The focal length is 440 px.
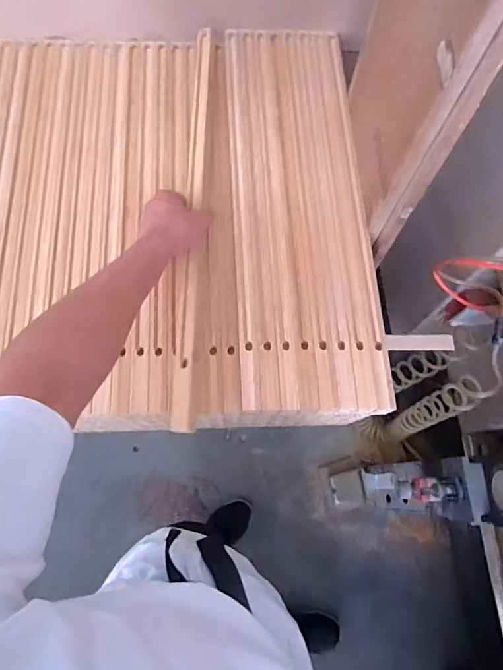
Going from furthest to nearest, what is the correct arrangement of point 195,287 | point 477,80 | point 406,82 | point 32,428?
point 195,287
point 406,82
point 477,80
point 32,428

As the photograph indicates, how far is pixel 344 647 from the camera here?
1283 mm

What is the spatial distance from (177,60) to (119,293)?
55.3 cm

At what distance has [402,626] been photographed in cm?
132.8

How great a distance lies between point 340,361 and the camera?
0.576m

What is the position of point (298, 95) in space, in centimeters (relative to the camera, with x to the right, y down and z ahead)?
(7.7, -39.4, 72.8)

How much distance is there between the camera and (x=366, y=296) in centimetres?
60.7

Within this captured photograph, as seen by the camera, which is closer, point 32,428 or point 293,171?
point 32,428

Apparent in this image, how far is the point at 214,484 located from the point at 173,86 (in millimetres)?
1123

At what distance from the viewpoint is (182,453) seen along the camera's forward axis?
56.03 inches

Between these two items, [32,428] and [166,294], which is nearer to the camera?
[32,428]

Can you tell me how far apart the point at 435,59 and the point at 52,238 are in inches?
21.02

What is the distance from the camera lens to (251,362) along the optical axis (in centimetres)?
56.8

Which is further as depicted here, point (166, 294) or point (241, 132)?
point (241, 132)

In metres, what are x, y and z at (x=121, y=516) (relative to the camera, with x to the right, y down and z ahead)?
(-0.436, 0.608, 1.489)

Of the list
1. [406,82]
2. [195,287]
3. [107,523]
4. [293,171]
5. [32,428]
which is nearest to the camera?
[32,428]

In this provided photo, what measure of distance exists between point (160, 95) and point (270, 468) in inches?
42.93

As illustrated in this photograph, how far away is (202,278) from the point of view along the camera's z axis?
0.623 metres

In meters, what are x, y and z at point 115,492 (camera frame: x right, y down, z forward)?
(-0.464, 0.536, 1.511)

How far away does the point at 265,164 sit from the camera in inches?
26.52

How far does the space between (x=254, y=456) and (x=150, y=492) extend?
344 mm

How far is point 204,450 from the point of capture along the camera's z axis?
1.437 meters

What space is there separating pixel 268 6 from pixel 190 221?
508 millimetres
